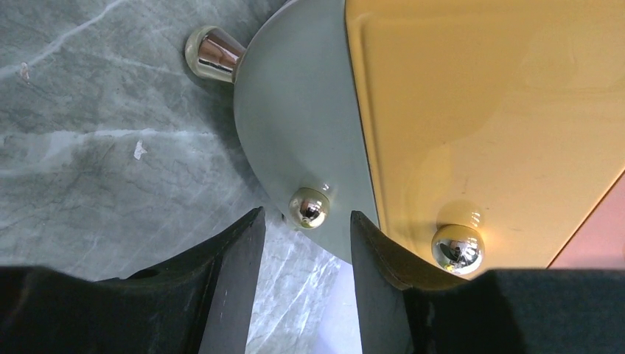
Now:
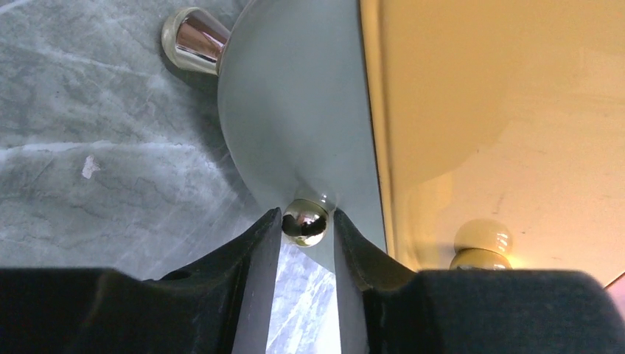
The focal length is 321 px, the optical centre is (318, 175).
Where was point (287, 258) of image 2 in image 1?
[296, 239]
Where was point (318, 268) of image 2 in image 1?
[323, 251]
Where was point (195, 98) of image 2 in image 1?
[218, 93]
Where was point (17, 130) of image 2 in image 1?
[90, 120]
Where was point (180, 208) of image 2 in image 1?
[206, 188]
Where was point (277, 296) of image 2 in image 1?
[287, 274]
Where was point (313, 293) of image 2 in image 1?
[319, 275]
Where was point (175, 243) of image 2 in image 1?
[203, 218]
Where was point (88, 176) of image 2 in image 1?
[138, 157]
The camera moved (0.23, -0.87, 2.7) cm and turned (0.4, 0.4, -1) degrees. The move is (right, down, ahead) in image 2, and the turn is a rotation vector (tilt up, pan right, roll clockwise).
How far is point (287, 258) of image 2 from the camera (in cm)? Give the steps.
Match in image 1: (296, 239)
Lens distortion: small
Without the rotation = (296, 239) rotated by (-0.4, -0.4, 1) degrees = (293, 241)
Shift in y = 241 - 258 = -17 px
Pixels from centre = 241 - 175 = 66 px
Depth = (focal length * move down - pixels from centre * move ahead) / shift = (321 * (-0.87) - 66 * 2.7) / (-17) = (-279.27 - 178.2) / (-17) = -457.47 / (-17) = 26.9 cm
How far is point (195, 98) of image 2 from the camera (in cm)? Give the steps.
Match in image 1: (218, 93)
Lens distortion: small
Without the rotation = (218, 93) rotated by (-0.4, -0.4, 1) degrees = (217, 93)
Shift in x = 217 - 195 = 22 px
Pixels from centre = 217 - 318 = -101 px
Depth = (focal length * move right - pixels from centre * move ahead) / shift = (321 * 0.23 - (-101) * 2.7) / 22 = (73.83 - (-272.7)) / 22 = 346.53 / 22 = 15.8 cm
